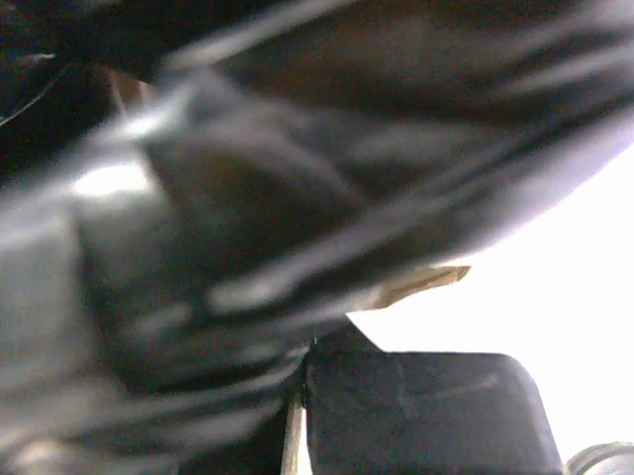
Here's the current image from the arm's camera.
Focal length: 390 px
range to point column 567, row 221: 0.298 metres.
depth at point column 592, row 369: 0.285 metres.
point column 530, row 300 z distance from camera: 0.292 metres.
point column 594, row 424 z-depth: 0.280 metres.
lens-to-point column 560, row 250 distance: 0.295 metres.
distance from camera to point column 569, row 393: 0.283 metres.
